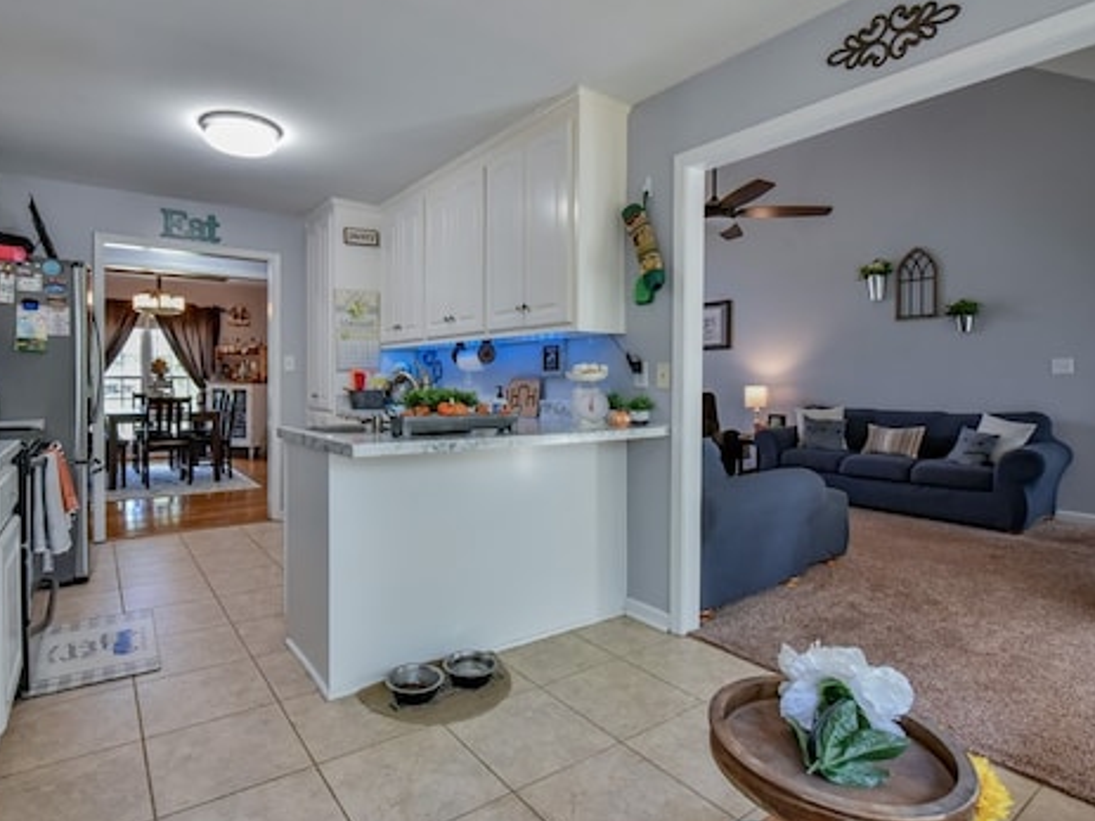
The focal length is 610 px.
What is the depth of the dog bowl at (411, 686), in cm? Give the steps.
Endpoints: (383, 681), (446, 681)
Actual size ≈ 22.7 cm
Size in the image = 446 − 383 = 63 px
Depth = focal length × actual size / size in the image = 610 × 22.7 / 63 = 219.8 cm
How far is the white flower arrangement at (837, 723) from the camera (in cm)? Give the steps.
Endpoints: (847, 646), (847, 786)
Actual size ≈ 20.7 cm
Size in the image = 786 − 646 = 140 px
Depth = focal length × actual size / size in the image = 610 × 20.7 / 140 = 90.2 cm
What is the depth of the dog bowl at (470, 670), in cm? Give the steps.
Endpoints: (442, 665), (498, 665)
Actual size ≈ 21.1 cm
Size in the image = 498 − 442 = 56 px
Depth = focal length × actual size / size in the image = 610 × 21.1 / 56 = 229.8 cm
